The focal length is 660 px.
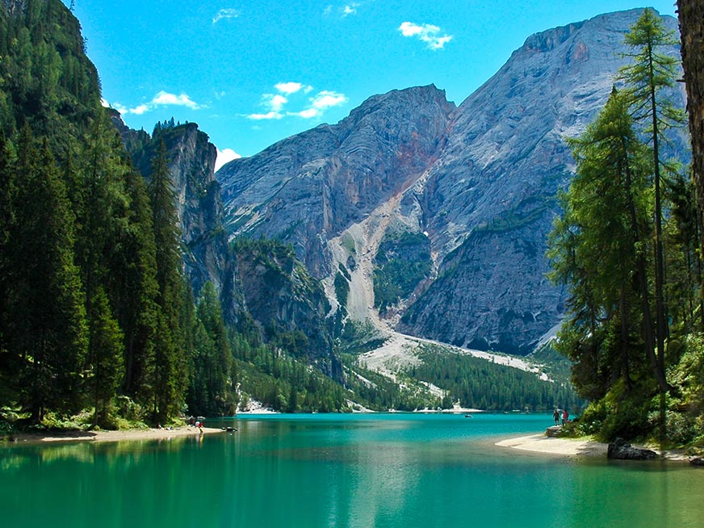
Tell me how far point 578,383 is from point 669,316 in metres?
9.34

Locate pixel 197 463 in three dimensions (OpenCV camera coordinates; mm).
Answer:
(-6017, 7836, 26556)

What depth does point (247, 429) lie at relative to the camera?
6194cm

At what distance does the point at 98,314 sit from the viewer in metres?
40.6

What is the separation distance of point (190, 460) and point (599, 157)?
21.7 m

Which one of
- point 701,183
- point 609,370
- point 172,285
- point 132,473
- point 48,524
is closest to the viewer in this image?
point 701,183

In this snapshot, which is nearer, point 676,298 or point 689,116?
point 689,116

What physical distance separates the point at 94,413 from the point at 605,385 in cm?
2915

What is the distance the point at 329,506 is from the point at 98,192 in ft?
120

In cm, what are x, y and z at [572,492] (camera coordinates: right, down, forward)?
(543, 563, 1587)

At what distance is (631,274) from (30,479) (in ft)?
79.0

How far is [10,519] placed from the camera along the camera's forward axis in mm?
14136

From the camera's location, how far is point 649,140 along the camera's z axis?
27553mm

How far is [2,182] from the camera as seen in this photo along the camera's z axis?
41300mm

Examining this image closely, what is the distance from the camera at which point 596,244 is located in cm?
2988

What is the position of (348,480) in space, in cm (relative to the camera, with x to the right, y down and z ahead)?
(-8, 677, 2069)

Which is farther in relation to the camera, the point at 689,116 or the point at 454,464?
the point at 454,464

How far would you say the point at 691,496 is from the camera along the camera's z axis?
14.2 meters

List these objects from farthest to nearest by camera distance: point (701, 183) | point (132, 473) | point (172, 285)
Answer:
point (172, 285), point (132, 473), point (701, 183)

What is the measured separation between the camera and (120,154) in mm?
52151

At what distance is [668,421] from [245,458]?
17529 millimetres

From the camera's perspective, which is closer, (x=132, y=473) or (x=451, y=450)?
(x=132, y=473)

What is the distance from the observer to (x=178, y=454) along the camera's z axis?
30.1m
